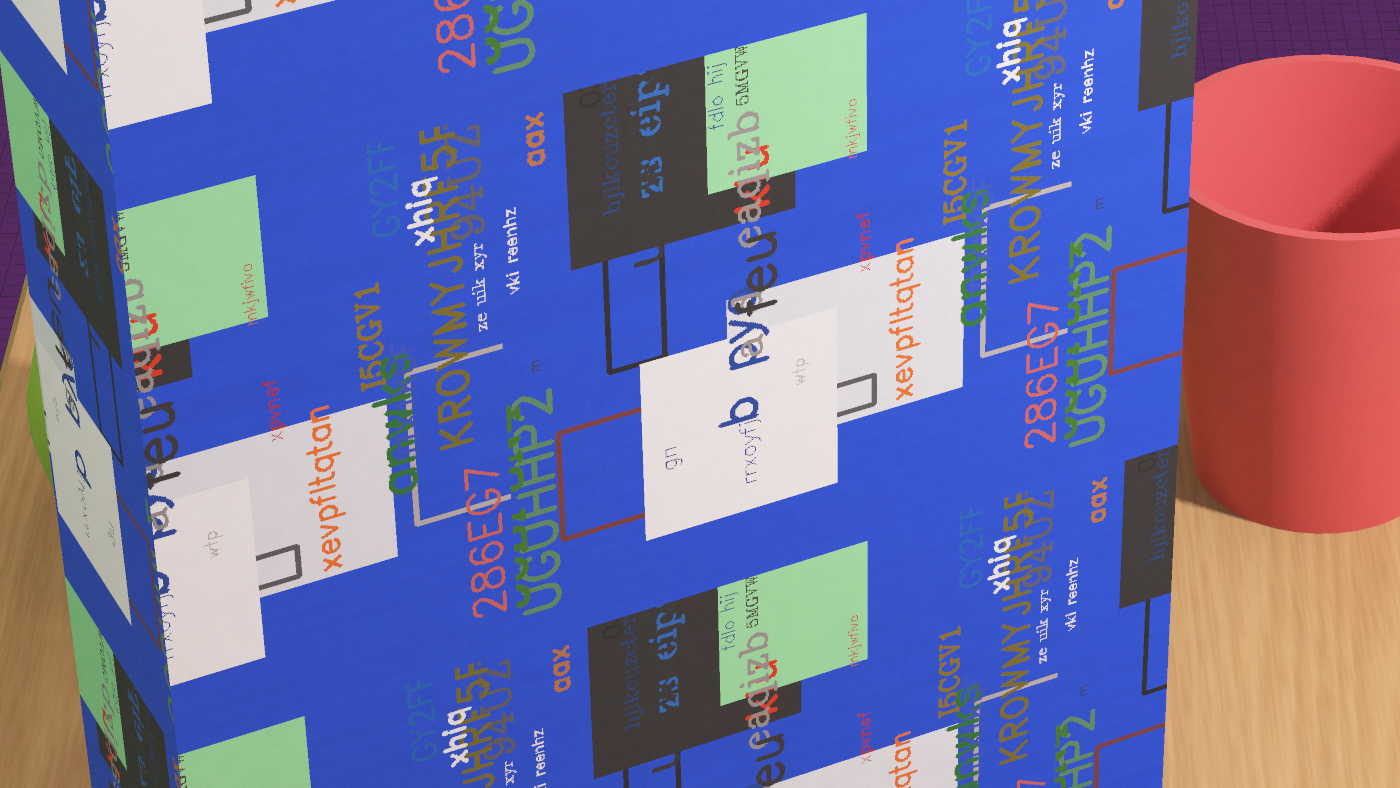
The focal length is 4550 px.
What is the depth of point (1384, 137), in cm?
107.2
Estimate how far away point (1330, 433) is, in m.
1.042
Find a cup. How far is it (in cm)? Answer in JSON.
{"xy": [1296, 295], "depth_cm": 101.7}
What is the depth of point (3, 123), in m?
2.844
